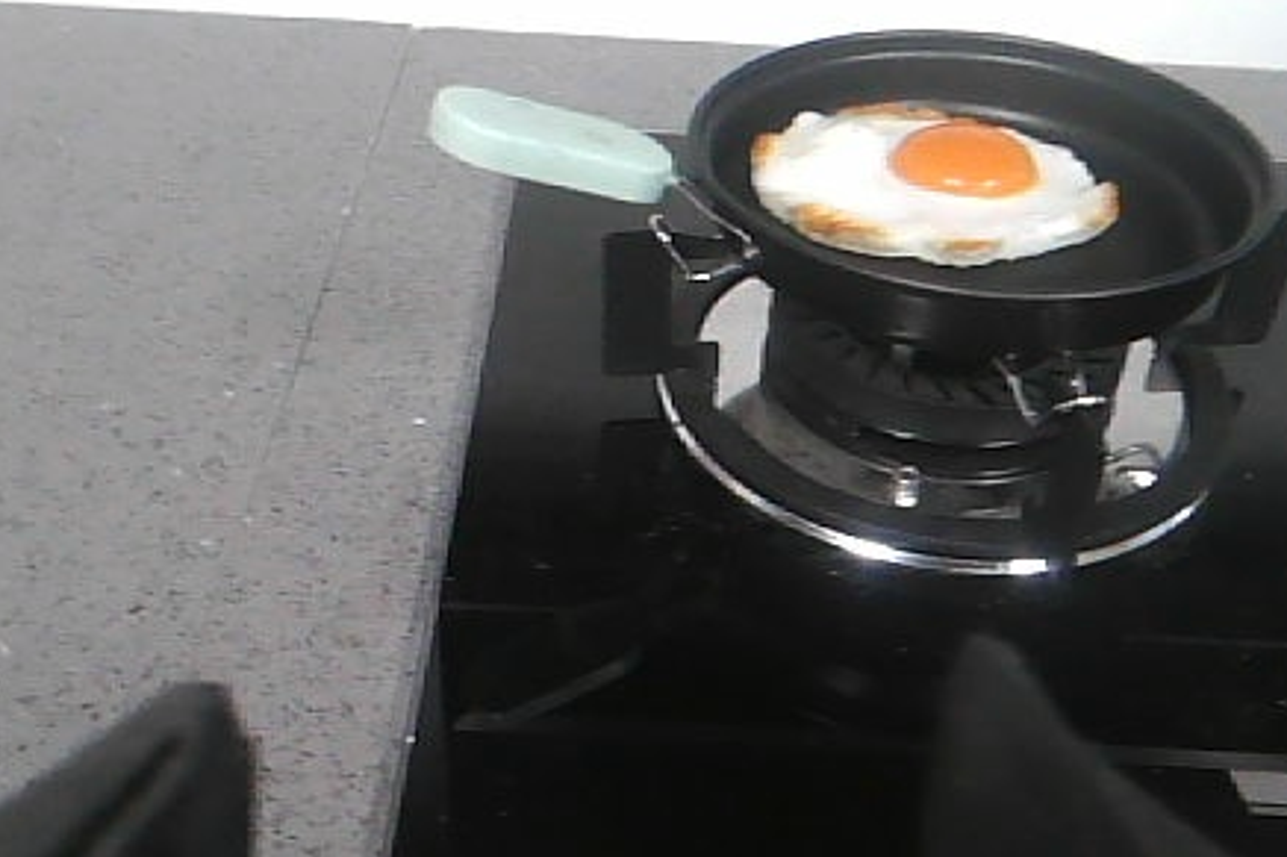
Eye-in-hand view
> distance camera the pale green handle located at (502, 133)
34.9 cm
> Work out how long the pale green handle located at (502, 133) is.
6.3 cm
